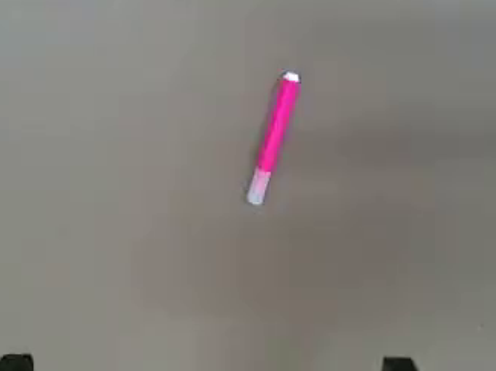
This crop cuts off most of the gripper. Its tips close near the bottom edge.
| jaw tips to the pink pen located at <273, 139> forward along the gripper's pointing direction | 41cm |
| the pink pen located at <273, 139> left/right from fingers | Right: 3cm |
